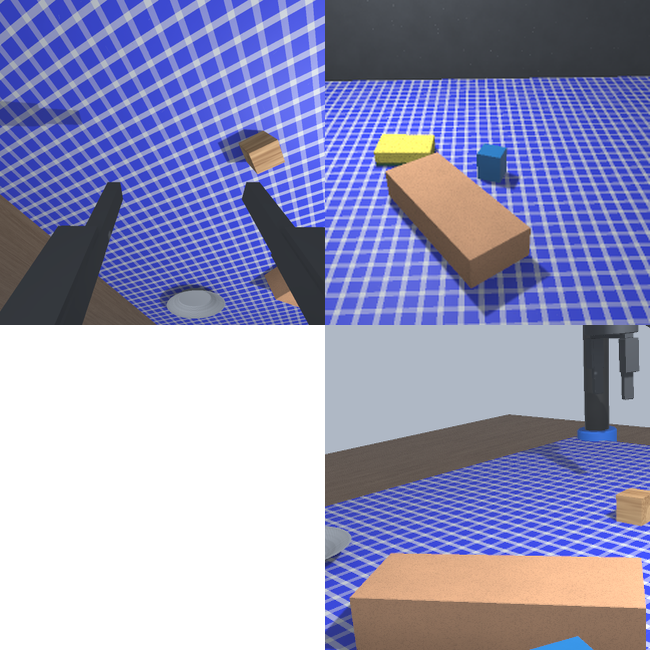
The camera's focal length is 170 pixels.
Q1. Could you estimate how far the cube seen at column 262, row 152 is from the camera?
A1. 230 millimeters from the camera.

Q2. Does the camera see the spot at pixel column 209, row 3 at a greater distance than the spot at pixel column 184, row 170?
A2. no

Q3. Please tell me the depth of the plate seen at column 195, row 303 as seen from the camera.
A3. That's 495 millimeters.

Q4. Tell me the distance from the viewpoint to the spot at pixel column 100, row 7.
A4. It's roughly 193 millimeters from the lens.

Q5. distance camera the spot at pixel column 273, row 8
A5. About 191 millimeters.

